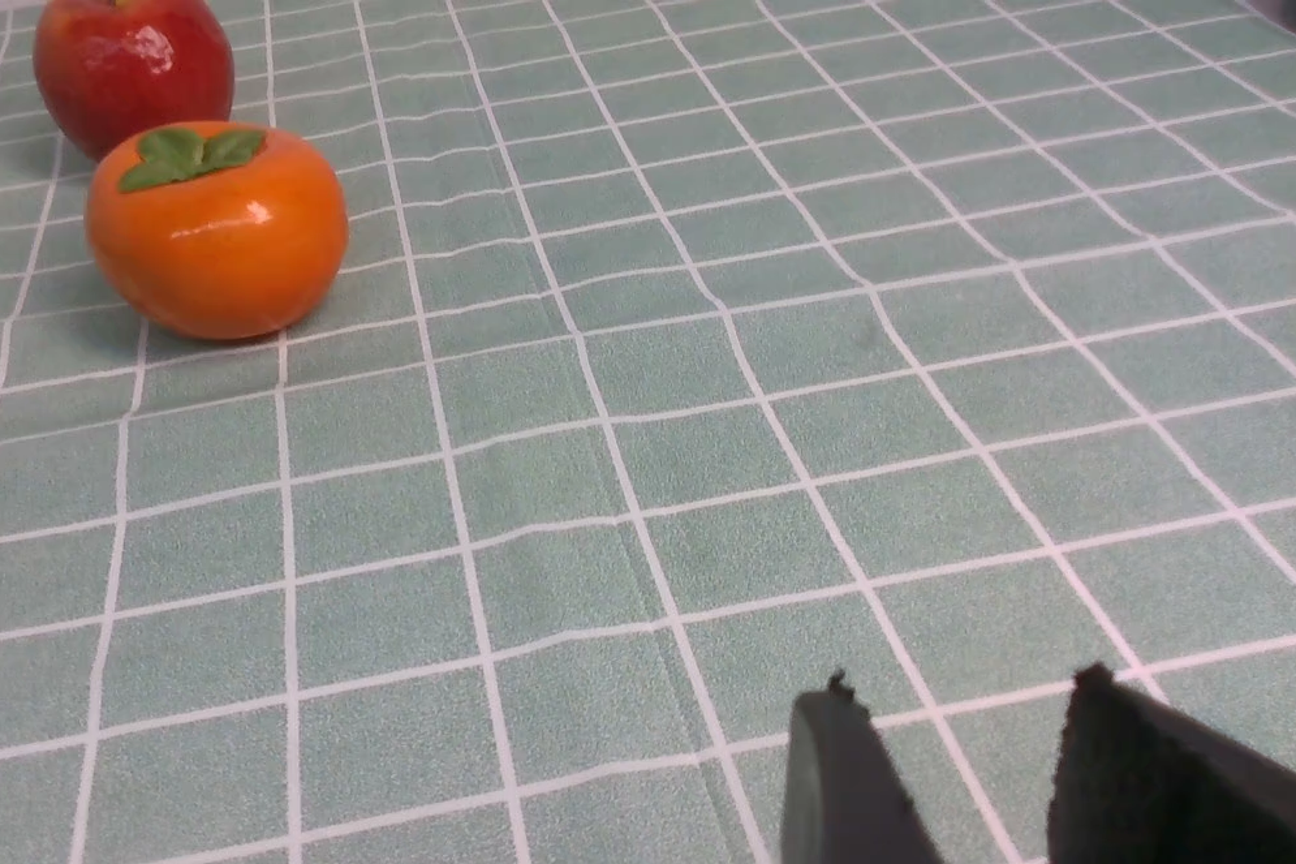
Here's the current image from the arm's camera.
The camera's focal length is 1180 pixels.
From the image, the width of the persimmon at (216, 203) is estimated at 3.2 in.
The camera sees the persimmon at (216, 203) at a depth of 14.4 in.
